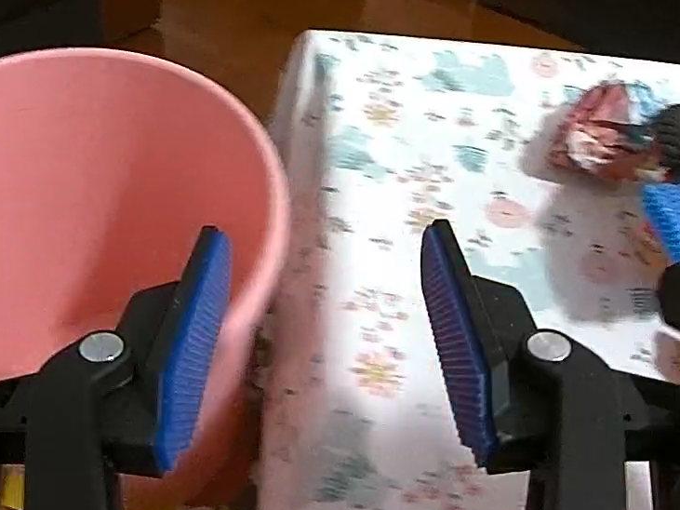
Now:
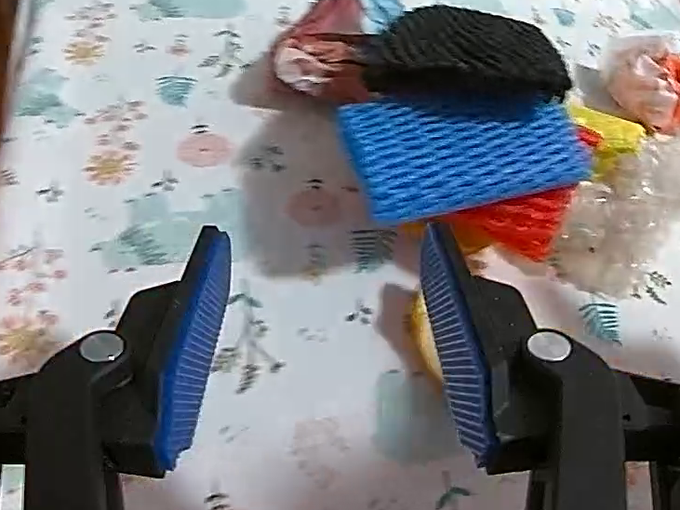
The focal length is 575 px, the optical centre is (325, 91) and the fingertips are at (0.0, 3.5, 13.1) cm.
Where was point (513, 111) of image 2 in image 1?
out of view
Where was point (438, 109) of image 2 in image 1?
out of view
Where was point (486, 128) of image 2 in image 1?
out of view
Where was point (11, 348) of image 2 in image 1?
[369, 380]
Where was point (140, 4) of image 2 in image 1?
[422, 75]
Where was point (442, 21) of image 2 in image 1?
out of view
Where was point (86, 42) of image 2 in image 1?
[380, 105]
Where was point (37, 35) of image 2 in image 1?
[335, 93]
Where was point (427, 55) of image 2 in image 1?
out of view
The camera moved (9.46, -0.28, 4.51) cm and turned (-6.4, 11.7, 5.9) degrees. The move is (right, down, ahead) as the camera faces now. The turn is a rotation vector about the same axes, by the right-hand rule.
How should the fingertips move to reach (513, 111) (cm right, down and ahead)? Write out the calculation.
Match in image 1: out of view, so can't triangulate
Depth ~ 21.7 cm
Right of the camera ~ 7.3 cm
Down from the camera ~ 0.8 cm
Offset = (right, down, depth) - fingertips = (7.3, 0.8, 21.7) - (0.0, 3.5, 13.1) = (7.3, -2.7, 8.6) cm
Between the fingers? no
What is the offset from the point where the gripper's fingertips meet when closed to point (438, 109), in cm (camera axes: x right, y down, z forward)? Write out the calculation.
Match in image 1: out of view, so can't triangulate
Depth ~ 21.6 cm
Right of the camera = (x - centre x) * depth / focal length = (438 - 325) * 21.6 / 575 = 4.2 cm
Down from the camera = (y - centre y) * depth / focal length = (109 - 91) * 21.6 / 575 = 0.7 cm
Offset = (right, down, depth) - fingertips = (4.2, 0.7, 21.6) - (0.0, 3.5, 13.1) = (4.2, -2.8, 8.5) cm
Between the fingers? no
